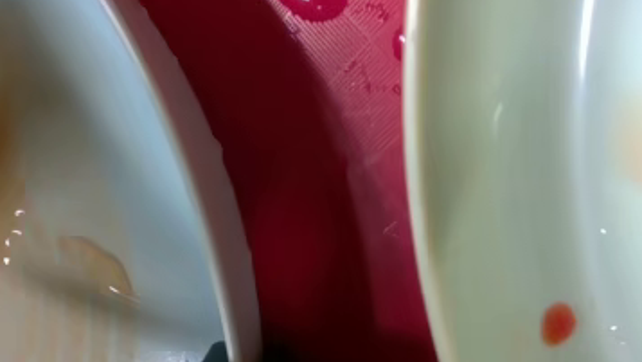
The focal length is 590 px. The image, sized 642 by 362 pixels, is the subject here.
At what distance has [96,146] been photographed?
0.109 meters

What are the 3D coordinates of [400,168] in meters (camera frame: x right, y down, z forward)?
(0.011, -0.002, 0.087)

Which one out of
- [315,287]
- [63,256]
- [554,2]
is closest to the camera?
[554,2]

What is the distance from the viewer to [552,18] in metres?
0.072

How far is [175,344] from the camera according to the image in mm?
107

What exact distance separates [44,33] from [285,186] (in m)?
0.060

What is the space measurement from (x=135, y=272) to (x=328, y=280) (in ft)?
0.128

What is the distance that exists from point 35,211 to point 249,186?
0.053 metres

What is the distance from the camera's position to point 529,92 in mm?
74

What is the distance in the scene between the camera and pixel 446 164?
78mm

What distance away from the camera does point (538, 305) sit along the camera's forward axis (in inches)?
3.03

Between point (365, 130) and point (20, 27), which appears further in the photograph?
point (20, 27)

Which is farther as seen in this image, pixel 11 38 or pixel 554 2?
pixel 11 38

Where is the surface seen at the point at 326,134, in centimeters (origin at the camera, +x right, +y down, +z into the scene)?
(0.1, -0.7, 9.2)

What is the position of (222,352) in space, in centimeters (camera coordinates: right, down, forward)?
(-1.5, 2.5, 8.7)

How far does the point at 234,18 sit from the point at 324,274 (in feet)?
0.146

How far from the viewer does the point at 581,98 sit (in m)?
0.073

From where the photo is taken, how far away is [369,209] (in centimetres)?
9.0

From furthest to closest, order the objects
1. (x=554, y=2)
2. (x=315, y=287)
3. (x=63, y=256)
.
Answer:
1. (x=63, y=256)
2. (x=315, y=287)
3. (x=554, y=2)

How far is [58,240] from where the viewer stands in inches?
4.60

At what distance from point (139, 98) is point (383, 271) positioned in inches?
2.05

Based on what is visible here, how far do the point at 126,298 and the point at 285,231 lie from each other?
0.122ft

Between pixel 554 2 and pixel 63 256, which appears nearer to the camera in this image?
pixel 554 2
